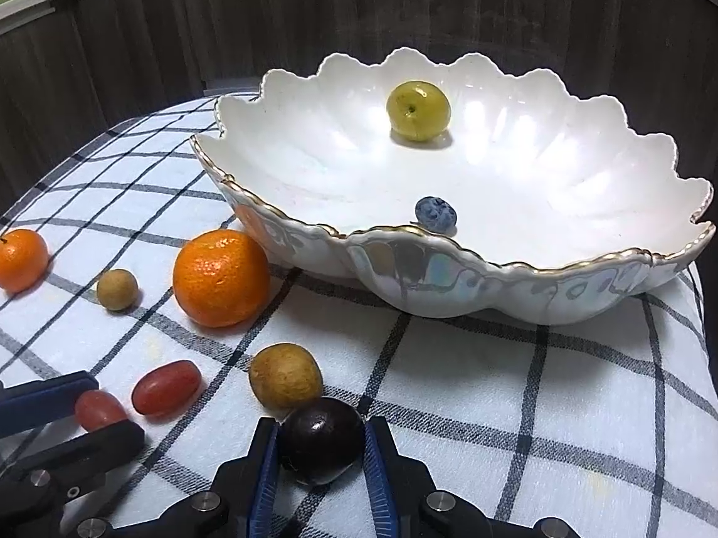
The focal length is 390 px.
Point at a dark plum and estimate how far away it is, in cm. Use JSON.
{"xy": [320, 439], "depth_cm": 11.0}
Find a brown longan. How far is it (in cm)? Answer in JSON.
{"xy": [286, 377], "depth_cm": 12.8}
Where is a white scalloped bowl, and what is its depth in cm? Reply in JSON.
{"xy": [503, 281], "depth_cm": 9.9}
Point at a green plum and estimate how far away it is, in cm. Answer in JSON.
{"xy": [419, 111], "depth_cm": 23.7}
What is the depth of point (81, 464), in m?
0.105
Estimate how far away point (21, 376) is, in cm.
16.3
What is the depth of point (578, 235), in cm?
18.3
